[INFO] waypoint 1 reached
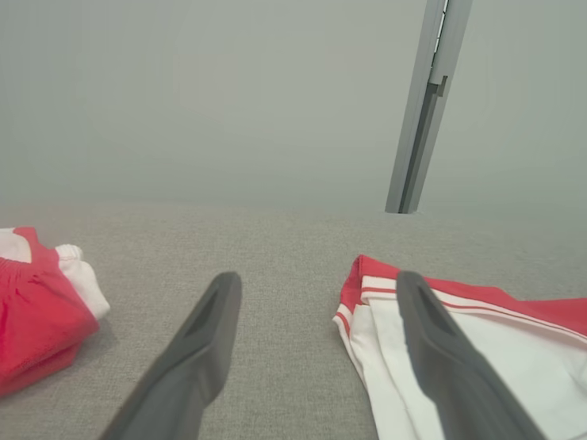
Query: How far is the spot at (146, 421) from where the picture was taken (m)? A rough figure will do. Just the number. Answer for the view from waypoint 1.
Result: 0.06
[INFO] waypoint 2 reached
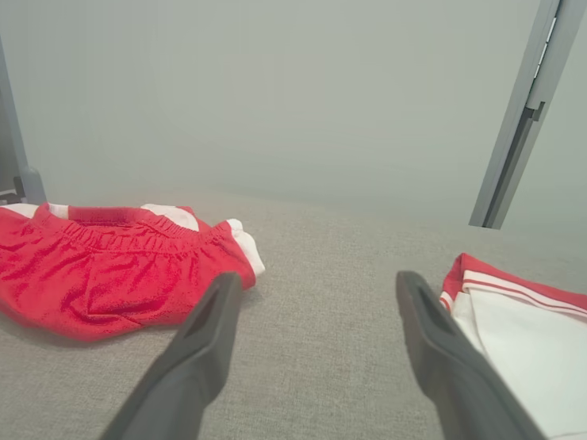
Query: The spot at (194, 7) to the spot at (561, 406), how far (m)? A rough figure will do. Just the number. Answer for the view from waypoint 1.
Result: 0.67
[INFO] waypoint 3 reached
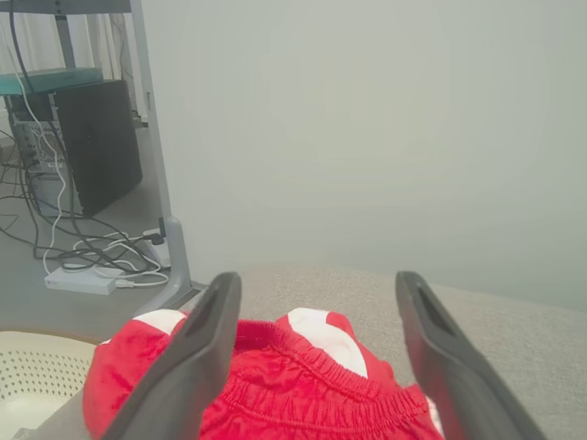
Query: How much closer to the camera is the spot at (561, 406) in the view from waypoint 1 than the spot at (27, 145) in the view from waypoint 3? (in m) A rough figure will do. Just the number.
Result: 1.22
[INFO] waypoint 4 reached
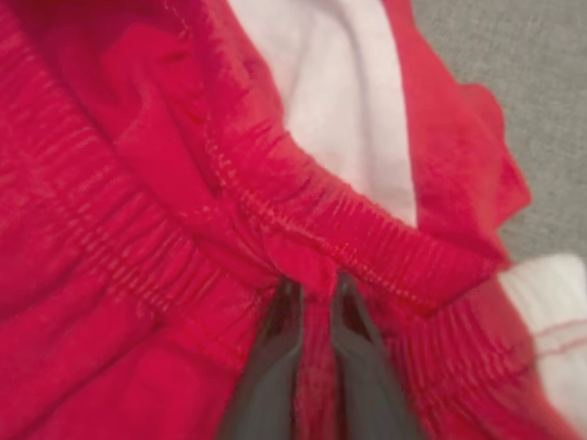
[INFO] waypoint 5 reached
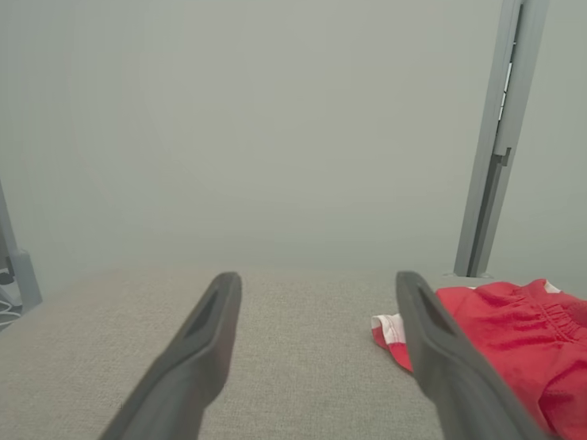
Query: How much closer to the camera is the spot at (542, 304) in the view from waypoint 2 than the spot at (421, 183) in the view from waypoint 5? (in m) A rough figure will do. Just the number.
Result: 0.47
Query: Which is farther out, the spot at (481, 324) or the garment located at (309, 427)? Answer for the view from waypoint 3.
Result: spot at (481, 324)
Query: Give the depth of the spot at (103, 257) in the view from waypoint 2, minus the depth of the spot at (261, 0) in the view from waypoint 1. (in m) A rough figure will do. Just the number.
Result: -0.33
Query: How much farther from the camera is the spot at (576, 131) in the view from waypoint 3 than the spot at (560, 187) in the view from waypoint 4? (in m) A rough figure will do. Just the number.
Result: 0.43
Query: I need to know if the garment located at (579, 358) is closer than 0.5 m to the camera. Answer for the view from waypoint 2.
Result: yes
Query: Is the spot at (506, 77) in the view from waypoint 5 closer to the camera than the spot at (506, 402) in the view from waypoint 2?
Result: no
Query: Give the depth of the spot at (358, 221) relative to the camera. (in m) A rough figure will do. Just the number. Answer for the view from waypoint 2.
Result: 0.46
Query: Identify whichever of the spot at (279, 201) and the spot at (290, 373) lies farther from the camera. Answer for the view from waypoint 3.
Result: spot at (279, 201)
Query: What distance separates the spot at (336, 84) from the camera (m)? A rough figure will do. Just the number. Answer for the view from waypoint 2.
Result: 0.71
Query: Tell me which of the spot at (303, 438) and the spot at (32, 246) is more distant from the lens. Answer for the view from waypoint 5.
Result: spot at (32, 246)
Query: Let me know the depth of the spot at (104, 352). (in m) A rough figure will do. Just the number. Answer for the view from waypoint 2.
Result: 0.25
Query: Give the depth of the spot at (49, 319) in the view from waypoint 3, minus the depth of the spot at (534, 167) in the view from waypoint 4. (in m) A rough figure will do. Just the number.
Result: 0.87
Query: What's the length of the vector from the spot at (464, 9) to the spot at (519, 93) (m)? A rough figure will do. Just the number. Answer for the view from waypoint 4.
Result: 0.03
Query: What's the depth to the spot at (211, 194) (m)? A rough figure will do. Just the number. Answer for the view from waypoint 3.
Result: 0.83
